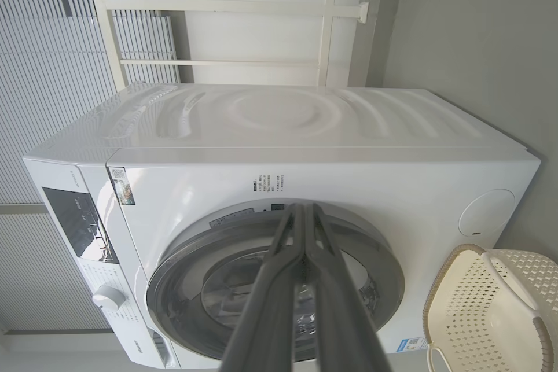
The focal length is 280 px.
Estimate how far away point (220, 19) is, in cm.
121.6
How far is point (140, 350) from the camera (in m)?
0.692
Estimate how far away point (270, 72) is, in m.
1.352
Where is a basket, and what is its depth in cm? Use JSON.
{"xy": [514, 320], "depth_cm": 56.9}
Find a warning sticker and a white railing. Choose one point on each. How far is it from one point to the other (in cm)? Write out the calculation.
Warning sticker: at (270, 181), depth ~ 44.7 cm
White railing: at (326, 10), depth ~ 117.2 cm
Gap across the image ~ 74.8 cm
Depth gap = 117.2 - 44.7 = 72.5 cm
Distance = sqrt(gap across the image**2 + depth gap**2) = sqrt(74.8**2 + 72.5**2) = 104.2 cm
